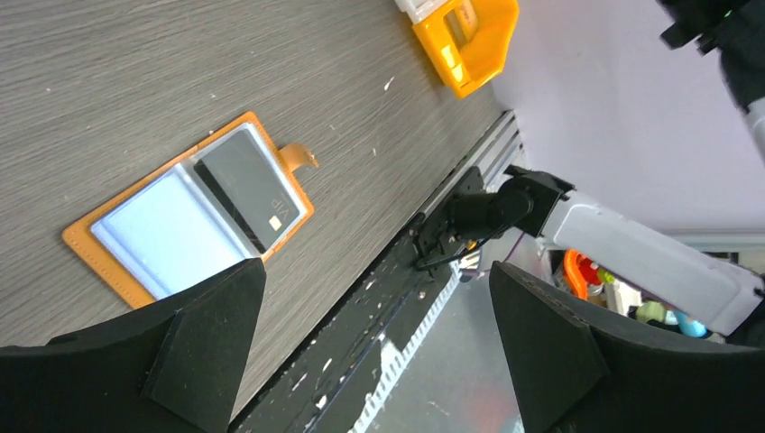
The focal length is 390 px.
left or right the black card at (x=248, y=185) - left
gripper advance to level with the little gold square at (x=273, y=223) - 12.3 cm
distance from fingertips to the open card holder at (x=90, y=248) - 18.9 cm
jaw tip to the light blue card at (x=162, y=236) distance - 18.0 cm
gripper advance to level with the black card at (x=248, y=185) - 13.5 cm
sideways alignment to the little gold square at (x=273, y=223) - left 8.7 cm
